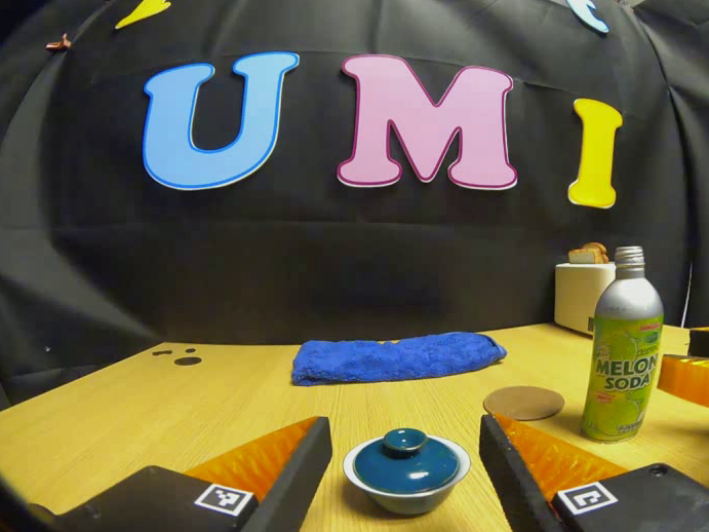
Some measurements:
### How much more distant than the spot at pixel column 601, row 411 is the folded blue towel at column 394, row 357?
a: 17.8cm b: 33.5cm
b: 33.5cm

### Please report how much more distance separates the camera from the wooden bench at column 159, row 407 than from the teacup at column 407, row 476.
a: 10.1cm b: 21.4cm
b: 21.4cm

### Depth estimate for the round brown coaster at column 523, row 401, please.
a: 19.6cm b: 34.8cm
b: 34.8cm

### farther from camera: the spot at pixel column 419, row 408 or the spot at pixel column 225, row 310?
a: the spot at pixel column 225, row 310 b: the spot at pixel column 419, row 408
a: the spot at pixel column 225, row 310

